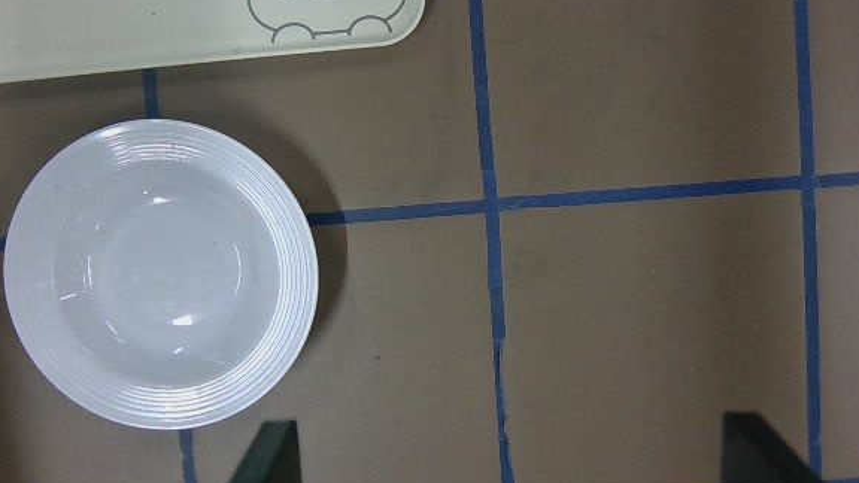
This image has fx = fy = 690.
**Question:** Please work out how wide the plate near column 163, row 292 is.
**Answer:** Approximately 8.7 inches.

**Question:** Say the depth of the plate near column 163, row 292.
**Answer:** Roughly 20.3 inches.

